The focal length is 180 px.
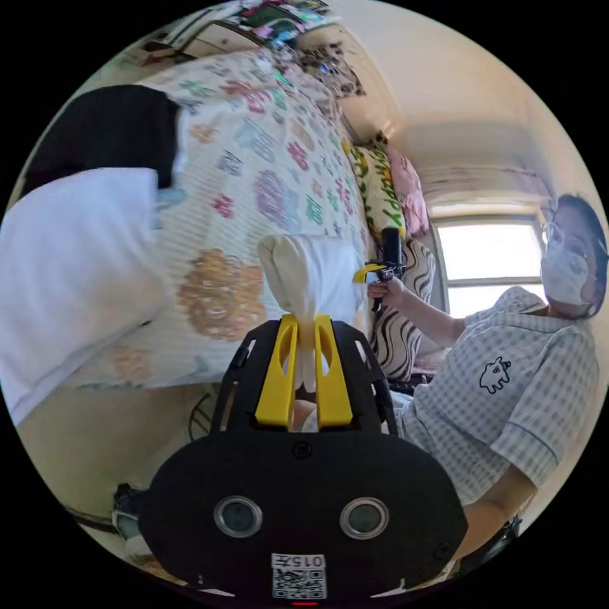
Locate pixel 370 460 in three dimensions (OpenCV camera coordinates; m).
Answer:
(0.019, 0.046, 0.041)

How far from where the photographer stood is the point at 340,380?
7.6cm

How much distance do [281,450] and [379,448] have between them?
0.102 ft

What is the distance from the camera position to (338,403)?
0.218ft

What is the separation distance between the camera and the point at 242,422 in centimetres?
5.8

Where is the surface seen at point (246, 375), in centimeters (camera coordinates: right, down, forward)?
(-2.9, 3.0, 7.6)

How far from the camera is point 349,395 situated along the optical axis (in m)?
0.069

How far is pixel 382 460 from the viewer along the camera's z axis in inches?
1.60

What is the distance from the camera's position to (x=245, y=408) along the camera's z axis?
2.47 inches

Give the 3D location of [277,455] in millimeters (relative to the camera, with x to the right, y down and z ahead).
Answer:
(-9, 44, 43)

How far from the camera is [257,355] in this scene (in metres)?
0.088

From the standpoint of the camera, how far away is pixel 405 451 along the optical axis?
42 millimetres

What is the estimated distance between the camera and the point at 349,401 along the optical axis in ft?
0.220
